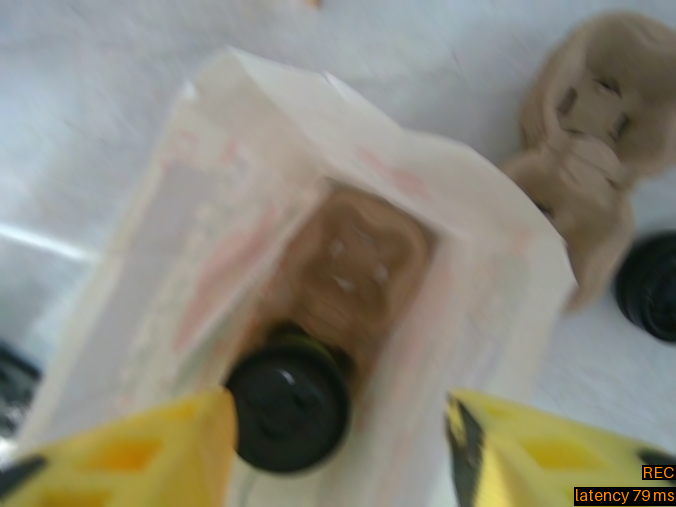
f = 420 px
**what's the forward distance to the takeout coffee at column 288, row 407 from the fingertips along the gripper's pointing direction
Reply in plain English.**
12.7 centimeters from the fingertips.

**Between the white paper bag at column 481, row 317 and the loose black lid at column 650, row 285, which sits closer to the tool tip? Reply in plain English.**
Should be the white paper bag.

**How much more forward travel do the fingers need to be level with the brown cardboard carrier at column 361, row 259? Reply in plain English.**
Around 27.2 centimeters to go.

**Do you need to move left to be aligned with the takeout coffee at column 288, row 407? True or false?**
true

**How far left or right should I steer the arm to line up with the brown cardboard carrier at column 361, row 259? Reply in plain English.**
Maybe 2.3 centimeters to the right.

